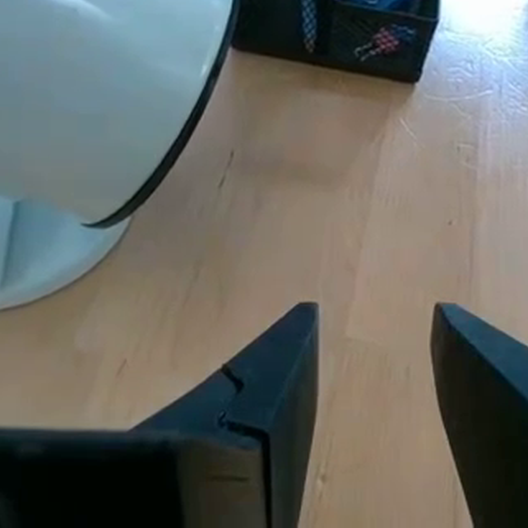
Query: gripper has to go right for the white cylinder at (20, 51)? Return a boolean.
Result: false
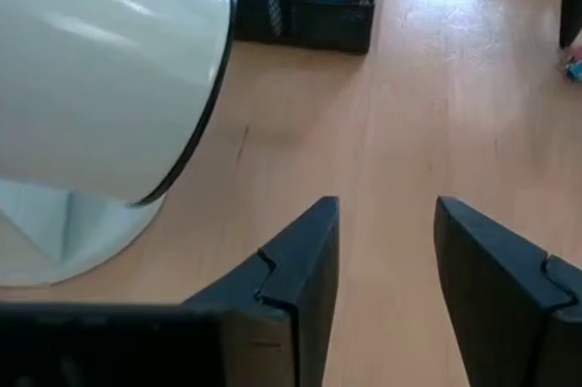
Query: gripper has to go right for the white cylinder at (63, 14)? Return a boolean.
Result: false
